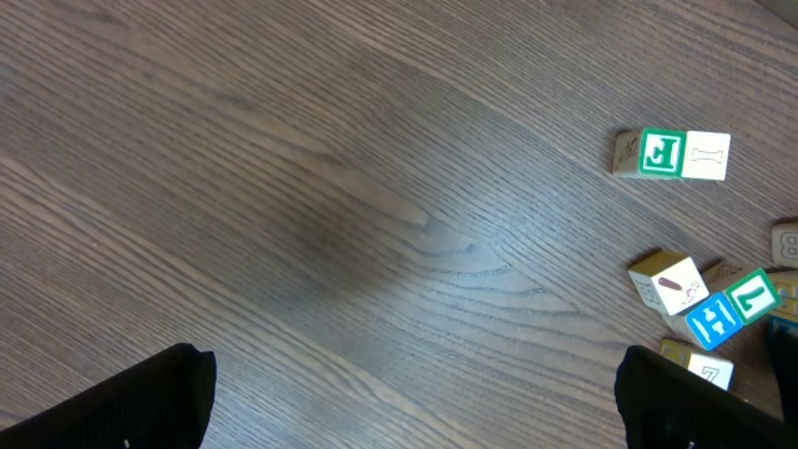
Is the T-lettered cube @ (x=666, y=276) leftwards compared to the claw?

No.

For alignment with the letter cube @ (x=657, y=154), is a left correction of the hand required?

No.

In gripper-forward terms, how far away is the T-lettered cube @ (x=666, y=276) from the tips? Measure in millimeters.

157 millimetres.

What's the forward offset of the letter cube @ (x=657, y=154) from the fingertips along the tool axis? Measure in millimeters.

187 millimetres.

